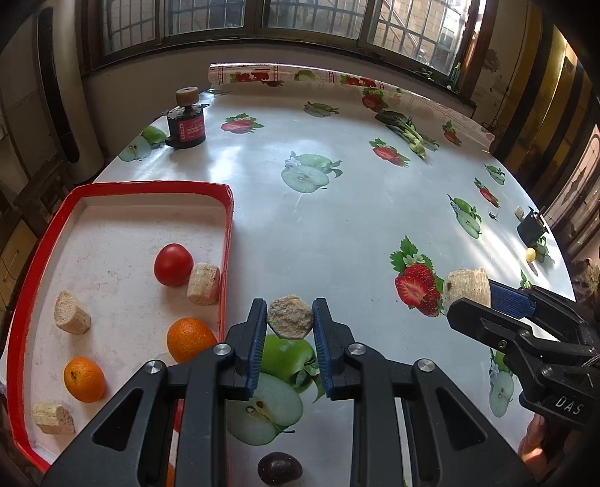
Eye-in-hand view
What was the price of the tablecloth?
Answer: The photo cannot tell.
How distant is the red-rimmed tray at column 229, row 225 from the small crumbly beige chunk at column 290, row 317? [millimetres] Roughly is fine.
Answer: About 109 millimetres
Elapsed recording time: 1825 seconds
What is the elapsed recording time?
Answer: The elapsed recording time is 1825 seconds.
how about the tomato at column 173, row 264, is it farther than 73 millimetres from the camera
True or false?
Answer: True
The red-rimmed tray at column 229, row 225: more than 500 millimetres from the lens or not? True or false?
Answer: False
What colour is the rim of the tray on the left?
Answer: The rim of the tray is red.
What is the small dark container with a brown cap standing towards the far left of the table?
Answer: It is a bottle with a label.
